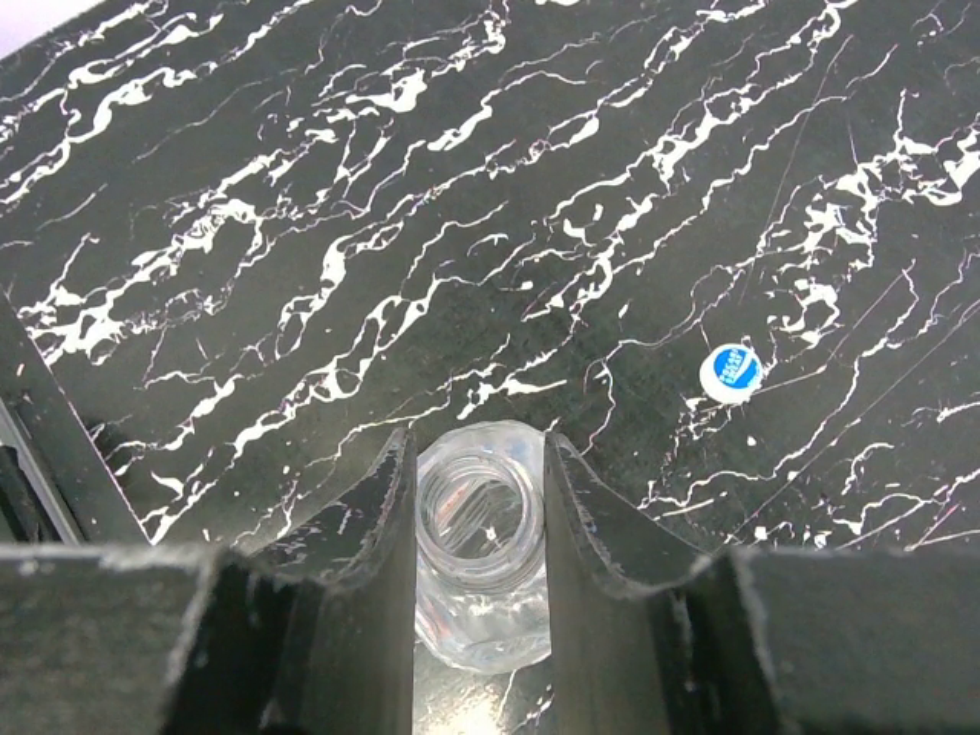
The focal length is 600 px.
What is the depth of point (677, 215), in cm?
37.6
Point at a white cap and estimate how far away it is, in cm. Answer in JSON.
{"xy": [732, 368], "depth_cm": 32.9}
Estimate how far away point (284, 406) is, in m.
0.349
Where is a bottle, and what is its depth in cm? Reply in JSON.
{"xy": [481, 582], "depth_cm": 15.2}
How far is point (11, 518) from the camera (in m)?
0.330
